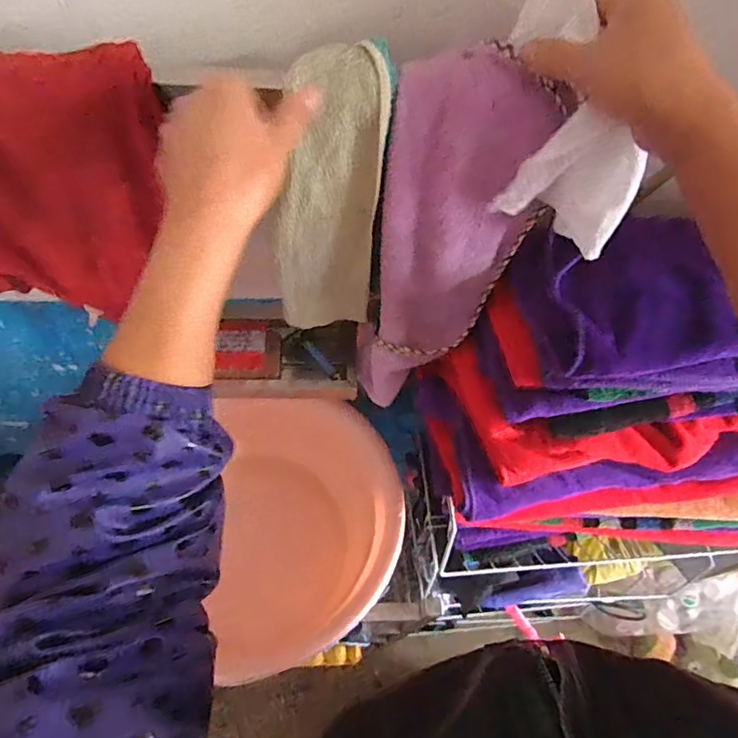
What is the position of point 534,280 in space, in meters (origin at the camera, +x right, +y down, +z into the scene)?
(0.137, -0.073, 0.424)

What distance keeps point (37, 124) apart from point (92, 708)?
34.6 cm

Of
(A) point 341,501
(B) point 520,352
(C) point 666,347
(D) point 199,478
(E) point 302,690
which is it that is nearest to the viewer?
(D) point 199,478

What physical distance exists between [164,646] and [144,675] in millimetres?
17

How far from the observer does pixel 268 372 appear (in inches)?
20.13

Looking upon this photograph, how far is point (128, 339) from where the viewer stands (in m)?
0.255

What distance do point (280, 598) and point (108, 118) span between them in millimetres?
590

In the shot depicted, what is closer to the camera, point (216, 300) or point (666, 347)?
point (216, 300)

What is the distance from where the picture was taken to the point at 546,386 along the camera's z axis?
40.0 cm

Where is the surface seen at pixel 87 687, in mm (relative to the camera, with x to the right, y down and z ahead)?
(-104, 118, 189)

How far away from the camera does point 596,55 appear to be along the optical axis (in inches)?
11.10

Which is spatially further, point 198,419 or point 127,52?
point 127,52

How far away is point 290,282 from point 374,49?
0.608 ft

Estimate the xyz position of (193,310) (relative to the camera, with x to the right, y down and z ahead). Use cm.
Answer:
(-9.0, -3.0, 26.2)

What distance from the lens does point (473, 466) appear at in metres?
0.459

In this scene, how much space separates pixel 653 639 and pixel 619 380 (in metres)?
1.151

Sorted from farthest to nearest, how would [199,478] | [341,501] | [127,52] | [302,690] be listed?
[302,690], [341,501], [127,52], [199,478]

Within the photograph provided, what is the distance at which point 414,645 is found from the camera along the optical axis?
120.1cm

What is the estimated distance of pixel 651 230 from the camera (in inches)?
16.75

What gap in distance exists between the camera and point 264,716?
1.094 metres

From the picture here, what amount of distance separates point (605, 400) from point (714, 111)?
0.213m

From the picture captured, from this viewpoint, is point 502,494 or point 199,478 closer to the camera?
point 199,478

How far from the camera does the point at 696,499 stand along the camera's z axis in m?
0.480
